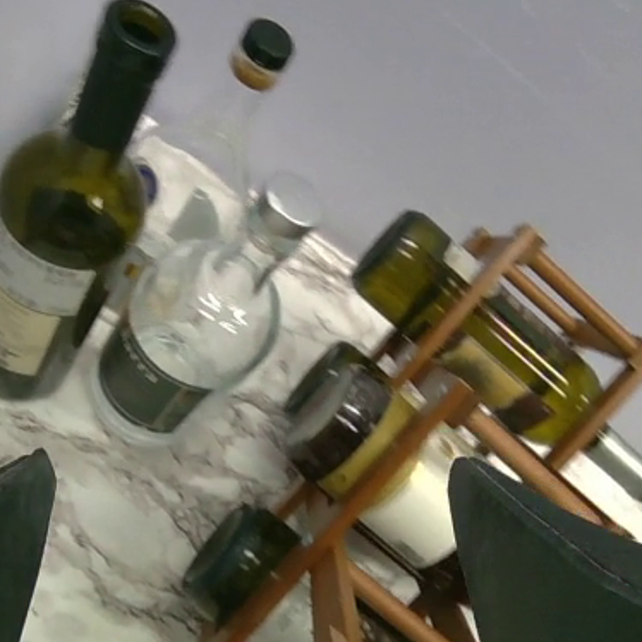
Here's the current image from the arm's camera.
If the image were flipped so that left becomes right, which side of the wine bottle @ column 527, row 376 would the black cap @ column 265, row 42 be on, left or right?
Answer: Right
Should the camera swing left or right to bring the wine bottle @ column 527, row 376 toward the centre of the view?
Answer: Right
